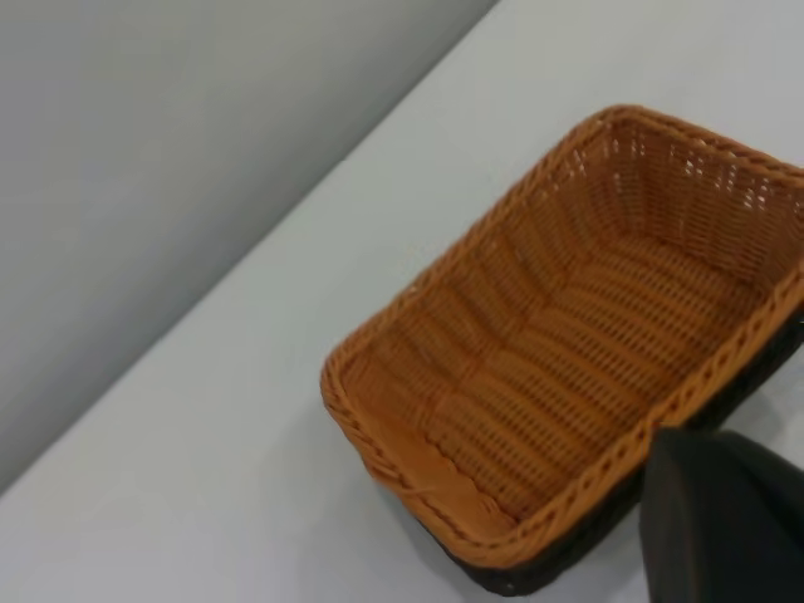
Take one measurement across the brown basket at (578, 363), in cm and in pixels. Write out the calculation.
True size ≈ 30.6 cm
Opposite edges: (403, 503), (775, 160)
Size in the image = √((775 - 403)² + (503 - 160)²) = 506 px
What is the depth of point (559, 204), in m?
0.56
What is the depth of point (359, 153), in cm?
84.3
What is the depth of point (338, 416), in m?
0.48
